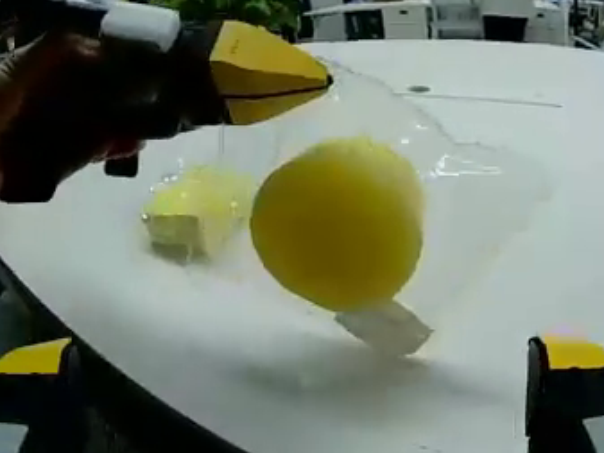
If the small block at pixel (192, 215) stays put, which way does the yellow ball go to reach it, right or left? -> left
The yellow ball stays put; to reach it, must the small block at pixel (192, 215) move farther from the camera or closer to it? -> closer
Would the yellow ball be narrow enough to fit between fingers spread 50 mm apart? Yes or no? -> no
